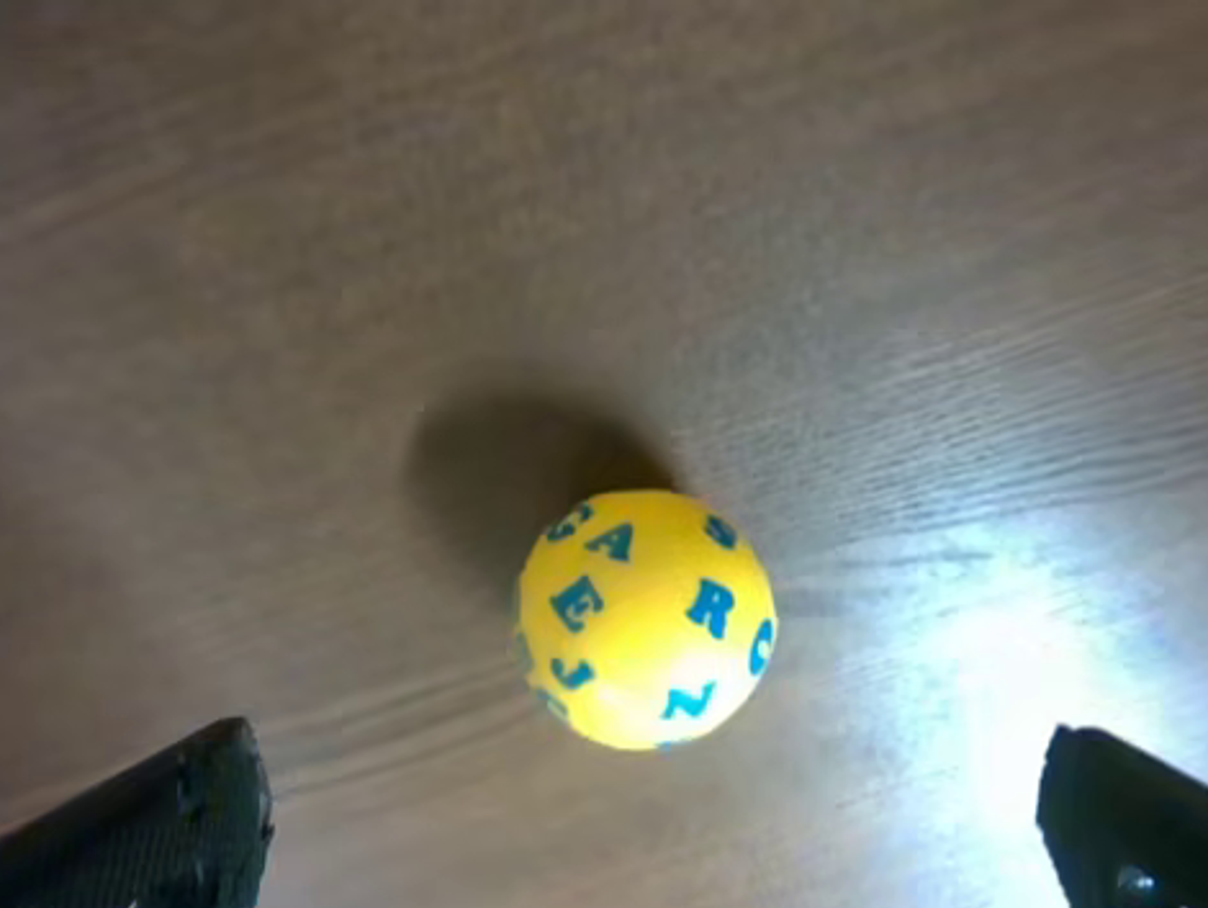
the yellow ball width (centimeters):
6.2
